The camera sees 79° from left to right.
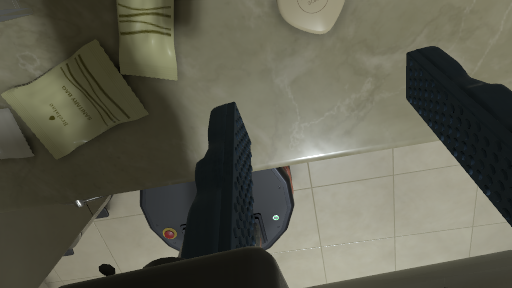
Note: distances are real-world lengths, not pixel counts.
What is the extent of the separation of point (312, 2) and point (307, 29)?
1.7 centimetres

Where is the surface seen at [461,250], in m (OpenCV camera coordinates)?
(0.893, 0.463, 1.350)

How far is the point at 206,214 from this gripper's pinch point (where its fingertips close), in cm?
6.0

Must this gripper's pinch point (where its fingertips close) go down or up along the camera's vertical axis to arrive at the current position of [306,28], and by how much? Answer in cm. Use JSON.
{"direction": "up", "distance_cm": 6.9}

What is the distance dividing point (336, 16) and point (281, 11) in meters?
0.037

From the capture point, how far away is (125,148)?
271mm

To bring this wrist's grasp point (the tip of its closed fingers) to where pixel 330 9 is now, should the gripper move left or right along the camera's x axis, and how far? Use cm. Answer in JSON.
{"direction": "right", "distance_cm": 5.5}

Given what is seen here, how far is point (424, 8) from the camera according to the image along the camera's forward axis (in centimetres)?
21.5

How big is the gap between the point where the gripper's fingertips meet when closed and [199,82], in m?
0.120

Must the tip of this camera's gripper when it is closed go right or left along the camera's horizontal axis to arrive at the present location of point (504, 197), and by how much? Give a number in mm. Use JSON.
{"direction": "right", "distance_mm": 69}

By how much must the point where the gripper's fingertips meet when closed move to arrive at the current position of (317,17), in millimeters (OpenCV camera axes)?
(46, -75, 73)

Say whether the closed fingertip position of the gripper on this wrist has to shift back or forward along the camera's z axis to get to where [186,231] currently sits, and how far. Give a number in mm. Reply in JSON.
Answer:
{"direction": "back", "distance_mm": 54}

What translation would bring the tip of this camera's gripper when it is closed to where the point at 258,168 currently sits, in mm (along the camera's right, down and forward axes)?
(7, 32, 139)

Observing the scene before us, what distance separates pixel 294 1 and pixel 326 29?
0.029 metres

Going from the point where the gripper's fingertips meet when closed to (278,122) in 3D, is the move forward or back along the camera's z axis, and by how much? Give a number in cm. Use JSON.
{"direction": "forward", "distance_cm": 12.0}

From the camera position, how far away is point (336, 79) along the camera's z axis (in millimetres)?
239

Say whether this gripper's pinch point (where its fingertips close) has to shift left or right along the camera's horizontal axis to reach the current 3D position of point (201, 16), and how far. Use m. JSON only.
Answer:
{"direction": "left", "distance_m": 0.034}

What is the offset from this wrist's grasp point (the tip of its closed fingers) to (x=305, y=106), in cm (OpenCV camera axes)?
(4.5, -2.0, 11.3)

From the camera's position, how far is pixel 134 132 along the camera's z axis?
26.4 centimetres

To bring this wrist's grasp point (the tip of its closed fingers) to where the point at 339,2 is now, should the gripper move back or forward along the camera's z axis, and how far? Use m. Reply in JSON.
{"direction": "forward", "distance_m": 0.068}
